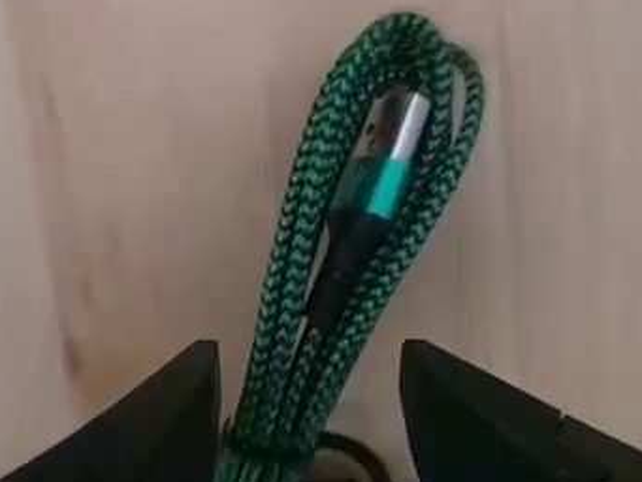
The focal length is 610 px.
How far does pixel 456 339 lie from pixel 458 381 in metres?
0.041

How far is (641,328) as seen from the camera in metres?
0.135

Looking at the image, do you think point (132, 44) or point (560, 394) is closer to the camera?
point (132, 44)

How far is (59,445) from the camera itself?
0.064m

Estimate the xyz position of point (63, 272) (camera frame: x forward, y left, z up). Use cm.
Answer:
(11.5, 5.1, -0.6)

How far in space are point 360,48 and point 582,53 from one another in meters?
0.047

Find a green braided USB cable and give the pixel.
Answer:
(349, 241)

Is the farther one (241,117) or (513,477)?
(241,117)

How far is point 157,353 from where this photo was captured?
120 millimetres

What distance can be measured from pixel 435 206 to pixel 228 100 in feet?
0.141

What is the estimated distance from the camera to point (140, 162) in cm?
11.4

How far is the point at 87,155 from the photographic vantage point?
0.113 metres

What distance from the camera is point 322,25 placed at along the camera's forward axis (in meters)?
0.116

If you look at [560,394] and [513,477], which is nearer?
[513,477]

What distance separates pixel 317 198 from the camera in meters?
0.107

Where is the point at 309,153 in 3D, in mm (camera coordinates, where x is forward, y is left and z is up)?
(107, 2, 15)

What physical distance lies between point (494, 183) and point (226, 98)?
0.055 m

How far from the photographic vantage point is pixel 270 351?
4.24 inches
